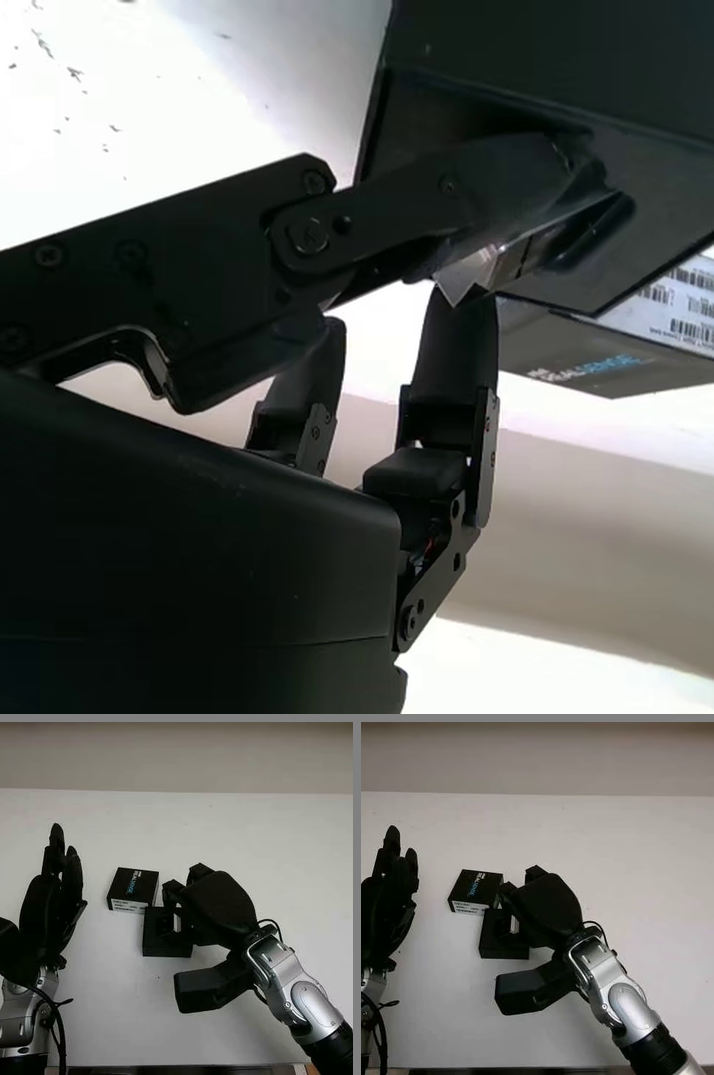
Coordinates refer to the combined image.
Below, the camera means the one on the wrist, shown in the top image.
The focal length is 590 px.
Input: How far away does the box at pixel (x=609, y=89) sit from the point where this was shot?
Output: 11.1 centimeters.
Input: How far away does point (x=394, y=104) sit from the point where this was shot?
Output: 11.6 centimeters.
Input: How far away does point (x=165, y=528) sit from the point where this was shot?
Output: 6.2 centimeters.
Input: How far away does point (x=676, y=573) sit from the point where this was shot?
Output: 68.6 centimeters.
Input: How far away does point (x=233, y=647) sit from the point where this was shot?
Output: 6.8 centimeters.
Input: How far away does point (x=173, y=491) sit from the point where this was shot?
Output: 6.3 centimeters.
